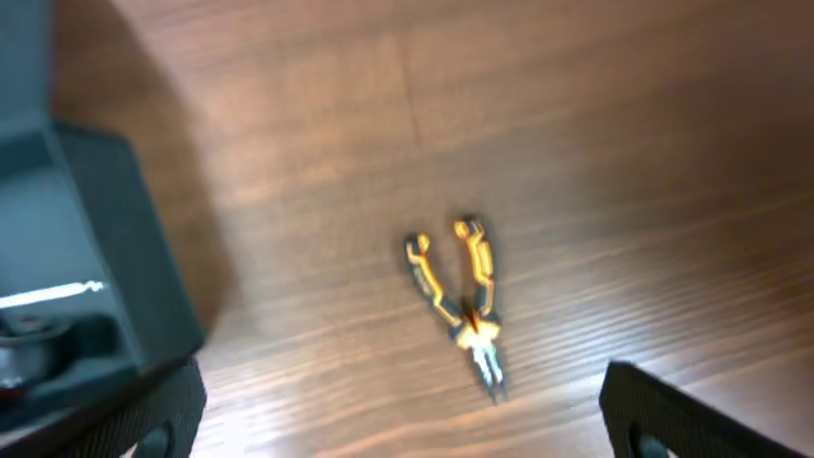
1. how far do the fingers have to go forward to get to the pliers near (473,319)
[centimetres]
approx. 22.0 cm
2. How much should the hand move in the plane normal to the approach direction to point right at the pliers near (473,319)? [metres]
0.059 m to the right, 0.149 m down
